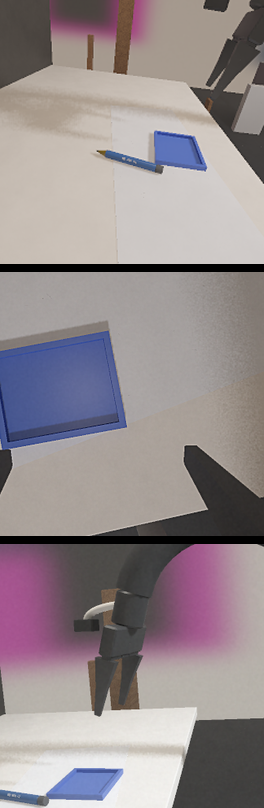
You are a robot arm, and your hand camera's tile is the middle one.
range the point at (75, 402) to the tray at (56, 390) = 0.025 m.
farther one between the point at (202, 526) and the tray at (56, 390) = The point at (202, 526).
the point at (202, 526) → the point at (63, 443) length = 1.183 m.
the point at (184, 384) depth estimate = 0.297 m.
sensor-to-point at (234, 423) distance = 0.307 m.
